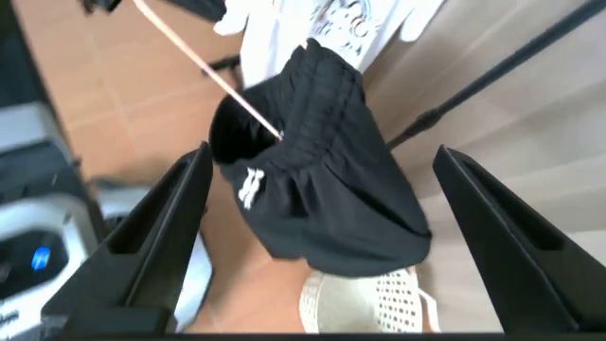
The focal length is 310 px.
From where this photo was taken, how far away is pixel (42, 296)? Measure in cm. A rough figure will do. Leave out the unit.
35
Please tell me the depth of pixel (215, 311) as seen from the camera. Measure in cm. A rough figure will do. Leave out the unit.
114
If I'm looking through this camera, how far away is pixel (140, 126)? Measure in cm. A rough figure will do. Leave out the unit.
123
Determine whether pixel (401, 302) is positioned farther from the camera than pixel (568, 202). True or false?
True
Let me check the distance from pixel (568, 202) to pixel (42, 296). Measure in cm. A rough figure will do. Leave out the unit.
93
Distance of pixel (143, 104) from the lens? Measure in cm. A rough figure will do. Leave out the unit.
125
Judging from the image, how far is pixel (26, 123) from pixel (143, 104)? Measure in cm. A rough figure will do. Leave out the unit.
95
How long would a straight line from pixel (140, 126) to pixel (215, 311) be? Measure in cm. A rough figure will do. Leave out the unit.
78
